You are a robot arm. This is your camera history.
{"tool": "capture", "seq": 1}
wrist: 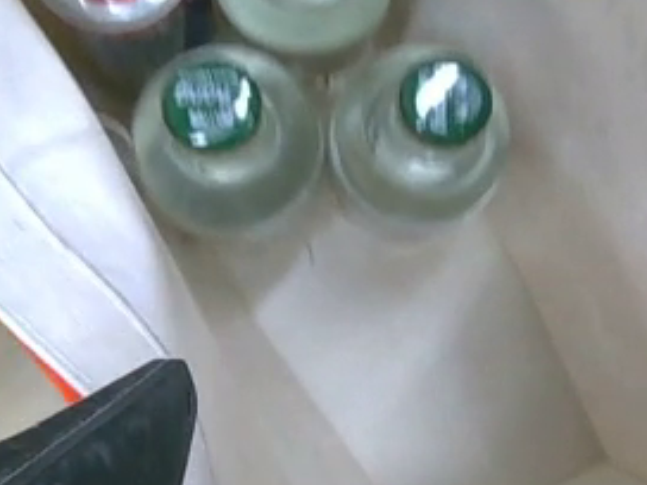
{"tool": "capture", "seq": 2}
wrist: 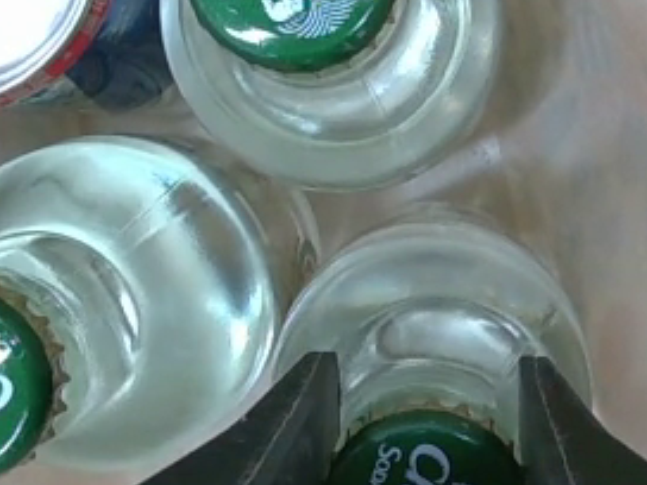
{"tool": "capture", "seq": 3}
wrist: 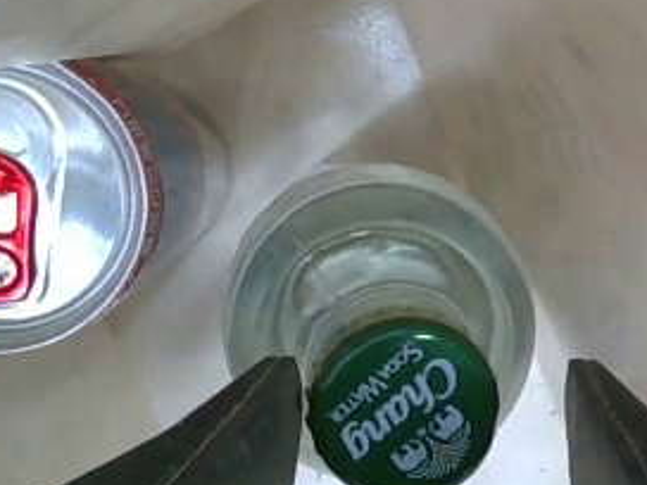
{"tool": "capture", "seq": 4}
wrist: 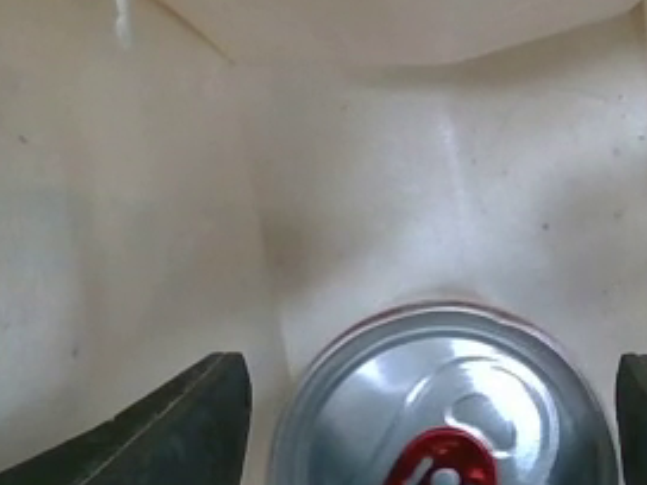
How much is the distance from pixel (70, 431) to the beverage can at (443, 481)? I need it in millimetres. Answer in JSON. {"answer_mm": 56}
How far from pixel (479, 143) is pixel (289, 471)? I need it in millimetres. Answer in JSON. {"answer_mm": 141}
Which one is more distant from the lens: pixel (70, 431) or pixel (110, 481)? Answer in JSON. {"answer": "pixel (70, 431)"}
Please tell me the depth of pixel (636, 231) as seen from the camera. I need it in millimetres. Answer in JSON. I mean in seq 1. {"answer_mm": 291}
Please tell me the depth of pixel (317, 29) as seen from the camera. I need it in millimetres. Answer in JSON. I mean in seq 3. {"answer_mm": 284}
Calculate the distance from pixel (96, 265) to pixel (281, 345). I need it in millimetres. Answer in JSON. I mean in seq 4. {"answer_mm": 112}
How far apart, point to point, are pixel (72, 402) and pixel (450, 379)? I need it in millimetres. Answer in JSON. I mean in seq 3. {"answer_mm": 157}
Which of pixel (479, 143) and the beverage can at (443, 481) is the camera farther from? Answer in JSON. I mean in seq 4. {"answer": "pixel (479, 143)"}
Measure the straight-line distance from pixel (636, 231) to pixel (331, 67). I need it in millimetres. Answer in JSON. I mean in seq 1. {"answer_mm": 131}
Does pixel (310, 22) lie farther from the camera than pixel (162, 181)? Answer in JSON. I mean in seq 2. {"answer": false}
